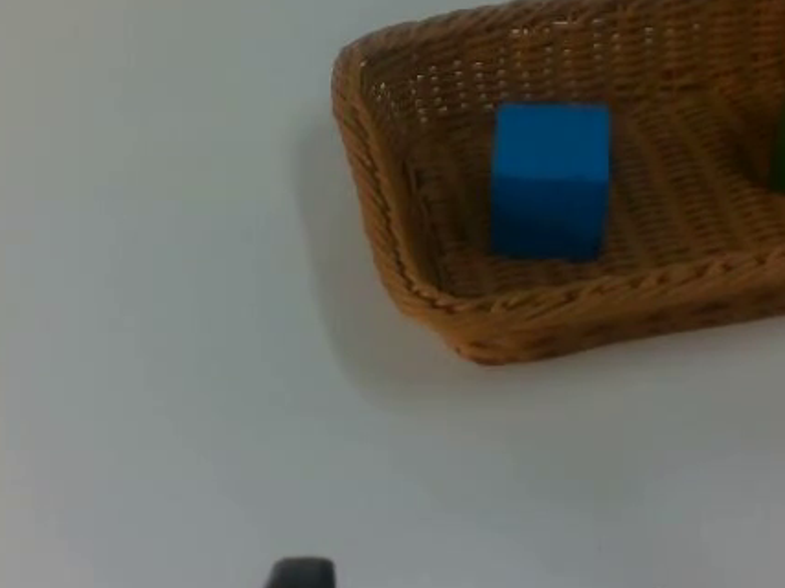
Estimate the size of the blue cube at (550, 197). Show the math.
Actual size ~ 6.8 cm
Endpoints: (550, 105), (550, 258)
Size in pixels = 258 - 105 = 153 px
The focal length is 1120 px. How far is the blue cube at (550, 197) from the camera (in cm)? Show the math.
Depth = focal length * actual size / size in pixels = 1120 * 6.8 / 153 = 49.8 cm
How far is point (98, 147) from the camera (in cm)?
60.6
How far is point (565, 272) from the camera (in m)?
0.513
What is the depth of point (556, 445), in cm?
46.6
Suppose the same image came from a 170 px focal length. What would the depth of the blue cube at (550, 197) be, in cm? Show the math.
Depth = focal length * actual size / size in pixels = 170 * 6.8 / 153 = 7.6 cm
